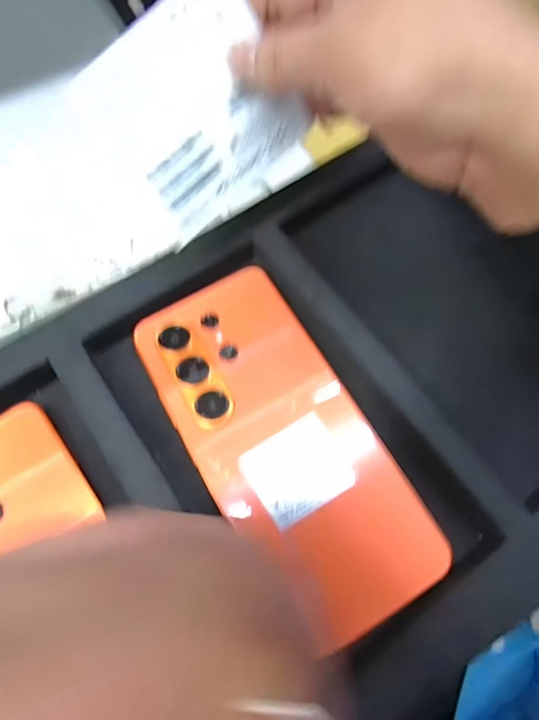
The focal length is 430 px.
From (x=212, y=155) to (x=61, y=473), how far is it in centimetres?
15.6

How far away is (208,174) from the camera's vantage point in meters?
0.186

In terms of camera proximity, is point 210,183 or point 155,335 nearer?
point 210,183

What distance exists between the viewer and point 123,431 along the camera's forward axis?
0.614ft

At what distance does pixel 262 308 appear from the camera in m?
0.223

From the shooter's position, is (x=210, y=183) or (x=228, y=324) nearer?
(x=210, y=183)

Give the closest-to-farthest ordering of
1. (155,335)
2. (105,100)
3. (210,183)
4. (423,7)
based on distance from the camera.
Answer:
(423,7) → (105,100) → (210,183) → (155,335)

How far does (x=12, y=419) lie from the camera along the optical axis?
0.198 metres

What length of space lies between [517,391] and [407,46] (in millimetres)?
156

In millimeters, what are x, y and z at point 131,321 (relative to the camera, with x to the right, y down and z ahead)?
(-70, -19, 216)

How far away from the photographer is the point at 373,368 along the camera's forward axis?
20.1 cm

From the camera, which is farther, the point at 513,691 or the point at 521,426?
the point at 513,691

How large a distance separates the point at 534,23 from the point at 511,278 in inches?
3.98

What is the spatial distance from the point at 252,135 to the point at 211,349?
9.9 cm

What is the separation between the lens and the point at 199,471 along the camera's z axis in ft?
0.638

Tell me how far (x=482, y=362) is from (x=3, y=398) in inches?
9.18

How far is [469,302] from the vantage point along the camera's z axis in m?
0.213

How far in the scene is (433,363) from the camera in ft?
0.730

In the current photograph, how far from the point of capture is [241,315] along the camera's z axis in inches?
8.70

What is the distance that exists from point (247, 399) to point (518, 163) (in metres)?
0.140

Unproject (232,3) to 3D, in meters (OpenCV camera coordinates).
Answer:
(-0.015, -0.141, 0.171)

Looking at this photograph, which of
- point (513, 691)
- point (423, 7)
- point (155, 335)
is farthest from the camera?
point (513, 691)

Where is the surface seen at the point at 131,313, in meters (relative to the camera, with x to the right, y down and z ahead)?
(-0.069, -0.023, 0.215)
